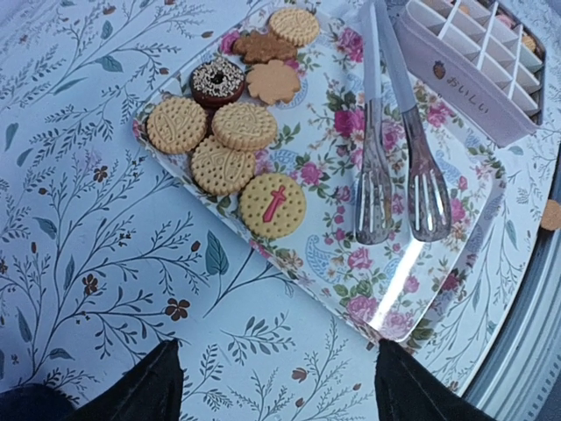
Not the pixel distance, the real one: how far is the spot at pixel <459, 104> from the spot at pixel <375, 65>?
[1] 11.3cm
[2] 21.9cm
[1] 11.3cm

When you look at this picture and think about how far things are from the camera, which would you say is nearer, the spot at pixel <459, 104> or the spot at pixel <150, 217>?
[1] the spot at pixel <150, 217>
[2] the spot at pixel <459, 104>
[1] the spot at pixel <150, 217>

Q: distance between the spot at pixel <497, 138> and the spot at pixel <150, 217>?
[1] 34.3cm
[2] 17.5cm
[1] 34.3cm

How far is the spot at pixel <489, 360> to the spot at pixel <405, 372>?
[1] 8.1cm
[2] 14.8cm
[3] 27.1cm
[3] 27.1cm

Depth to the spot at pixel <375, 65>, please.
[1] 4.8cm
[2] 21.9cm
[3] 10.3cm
[2] 21.9cm

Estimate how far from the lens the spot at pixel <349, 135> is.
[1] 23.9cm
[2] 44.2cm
[1] 23.9cm

